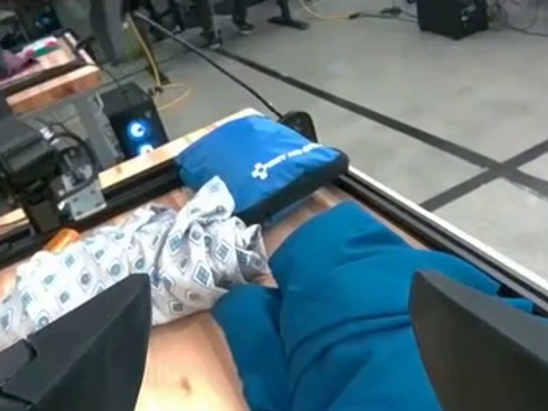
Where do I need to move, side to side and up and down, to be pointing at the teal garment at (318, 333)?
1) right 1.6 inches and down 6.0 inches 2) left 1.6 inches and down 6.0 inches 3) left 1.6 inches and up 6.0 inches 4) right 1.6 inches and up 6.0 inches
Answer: 1)
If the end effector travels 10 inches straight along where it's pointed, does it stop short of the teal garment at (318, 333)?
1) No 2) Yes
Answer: 1)
